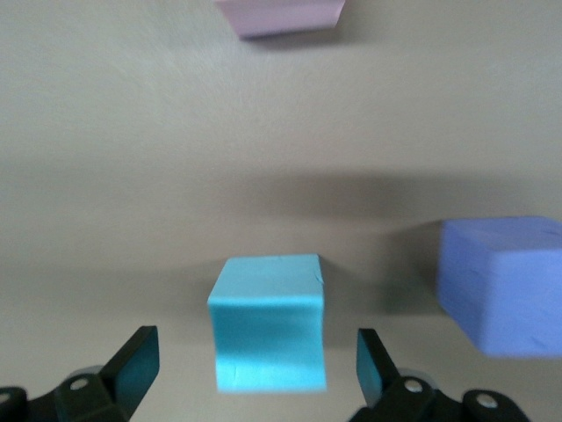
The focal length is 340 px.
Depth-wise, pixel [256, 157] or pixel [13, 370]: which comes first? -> pixel [256, 157]
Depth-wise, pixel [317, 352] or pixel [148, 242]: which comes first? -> pixel [317, 352]
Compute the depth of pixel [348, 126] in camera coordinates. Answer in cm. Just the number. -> 21.3
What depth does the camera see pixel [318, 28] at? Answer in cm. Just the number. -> 19.9
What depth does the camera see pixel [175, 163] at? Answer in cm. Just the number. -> 22.5
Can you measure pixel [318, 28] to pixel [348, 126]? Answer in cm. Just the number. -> 5.9
